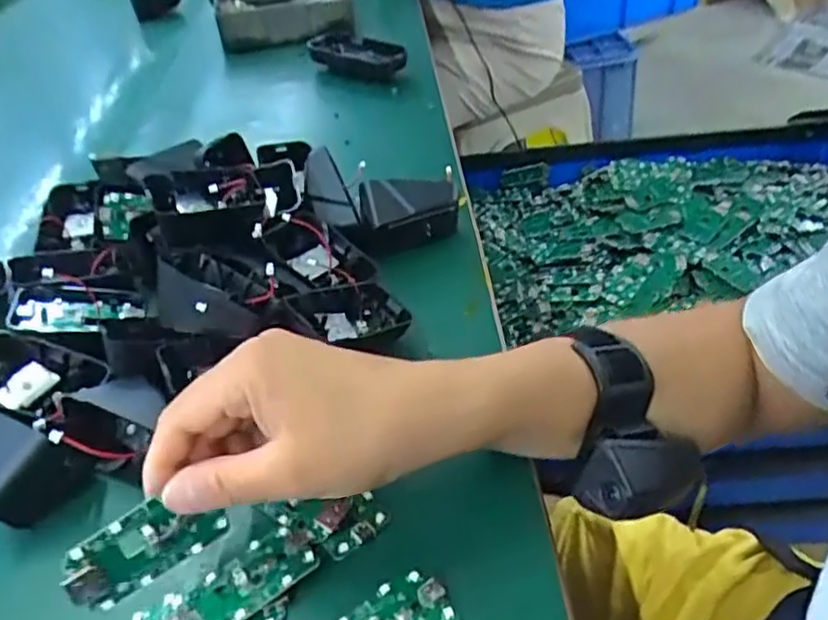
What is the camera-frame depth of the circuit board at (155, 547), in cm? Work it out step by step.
Opposite edges: (72, 602), (222, 509)
True size across the view ~ 7.1 cm
Size in pixels = sqrt((222 - 72)**2 + (602 - 509)**2) = 176 px
Focal length ~ 680 px
Distance = focal length * true size / size in pixels = 680 * 7.1 / 176 = 27.4 cm
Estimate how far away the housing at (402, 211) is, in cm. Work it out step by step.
Opposite edges: (360, 215), (458, 215)
True size across the view ~ 6.6 cm
Size in pixels = 458 - 360 = 98 px
Distance = focal length * true size / size in pixels = 680 * 6.6 / 98 = 45.8 cm
